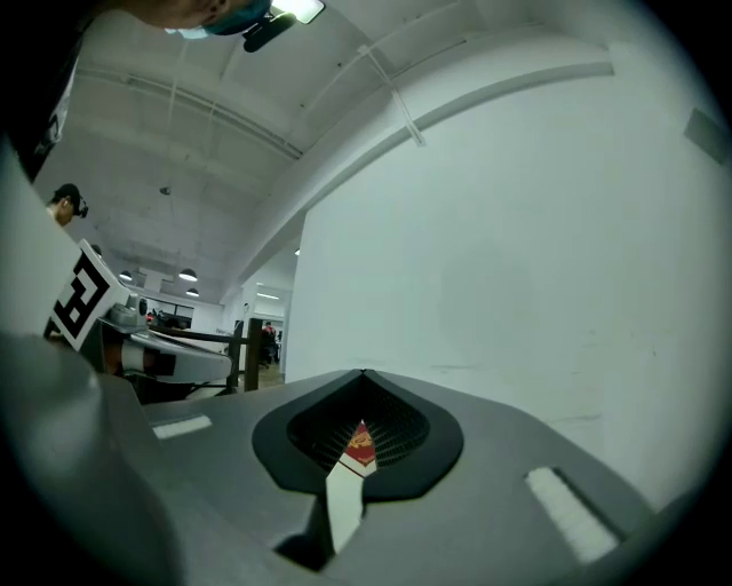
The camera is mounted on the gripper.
What's the distance to the red book located at 359,443 from the camera position?
Answer: About 41.1 centimetres from the camera.
Checking: how far is pixel 478,268 from my camera right now?
Answer: It's about 43.0 centimetres away.
Is pixel 269,252 at less than 120 centimetres from the camera?
Answer: No.
When you look at this picture and think about how far things are from the camera, which would you say is nearer, pixel 485,149 or pixel 270,256?
Answer: Pixel 485,149, it seems.
How much further from the camera does pixel 418,184 appear to be than pixel 483,410?
Answer: My estimate is 57.7 centimetres.
